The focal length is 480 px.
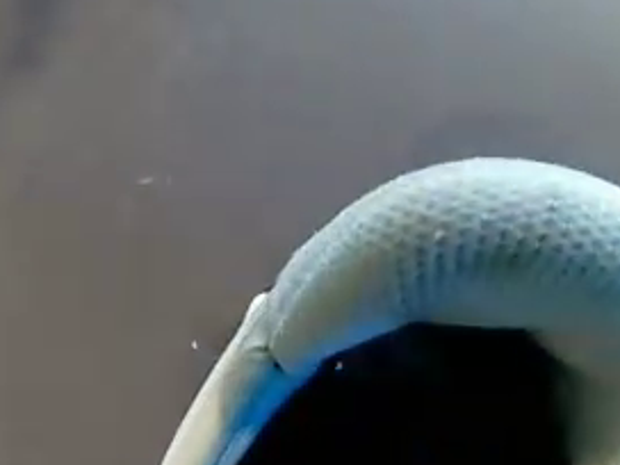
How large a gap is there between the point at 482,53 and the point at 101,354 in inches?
7.30

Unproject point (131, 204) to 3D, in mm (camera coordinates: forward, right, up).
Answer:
(159, -63, 9)

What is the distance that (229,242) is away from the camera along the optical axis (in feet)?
0.507

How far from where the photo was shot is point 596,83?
0.181 m

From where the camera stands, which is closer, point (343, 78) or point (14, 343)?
point (14, 343)

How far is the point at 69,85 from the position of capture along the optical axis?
0.177 m

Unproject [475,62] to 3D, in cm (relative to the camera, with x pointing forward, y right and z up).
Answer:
(18.2, 6.7, 7.1)

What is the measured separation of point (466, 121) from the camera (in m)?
0.171

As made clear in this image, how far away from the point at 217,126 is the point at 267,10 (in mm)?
61

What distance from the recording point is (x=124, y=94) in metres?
0.175

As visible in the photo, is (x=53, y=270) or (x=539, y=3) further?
(x=539, y=3)

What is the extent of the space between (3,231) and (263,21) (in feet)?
0.438

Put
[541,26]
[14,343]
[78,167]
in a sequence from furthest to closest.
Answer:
[541,26] > [78,167] > [14,343]

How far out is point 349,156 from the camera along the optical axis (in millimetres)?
165

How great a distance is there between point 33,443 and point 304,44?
179 mm

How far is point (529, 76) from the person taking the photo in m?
0.180

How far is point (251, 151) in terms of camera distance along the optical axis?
0.166 metres

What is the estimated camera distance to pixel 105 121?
17.1cm

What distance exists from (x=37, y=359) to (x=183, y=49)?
0.424ft

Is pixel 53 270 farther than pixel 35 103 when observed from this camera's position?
No

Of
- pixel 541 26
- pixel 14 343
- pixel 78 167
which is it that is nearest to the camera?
pixel 14 343

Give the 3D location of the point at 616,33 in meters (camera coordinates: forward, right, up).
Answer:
(0.194, 0.153, 0.104)

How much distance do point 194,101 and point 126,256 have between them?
0.205 ft
